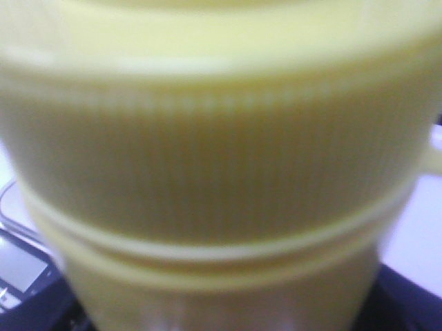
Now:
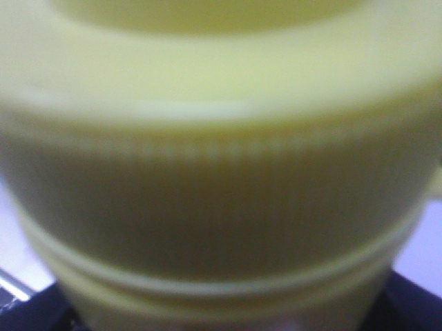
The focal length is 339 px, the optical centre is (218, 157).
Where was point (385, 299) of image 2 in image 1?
on the gripper
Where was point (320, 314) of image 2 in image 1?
on the gripper
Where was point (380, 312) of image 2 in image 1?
on the gripper
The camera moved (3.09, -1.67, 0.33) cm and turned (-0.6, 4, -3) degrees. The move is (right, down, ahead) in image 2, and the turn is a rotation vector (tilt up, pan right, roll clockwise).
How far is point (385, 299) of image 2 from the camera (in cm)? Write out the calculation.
Match in image 1: it moves with the camera, so can't triangulate
Depth by eye ≈ 6.2 cm
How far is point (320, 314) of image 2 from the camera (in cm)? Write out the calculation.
Match in image 1: it moves with the camera, so can't triangulate
Depth by eye ≈ 6.5 cm
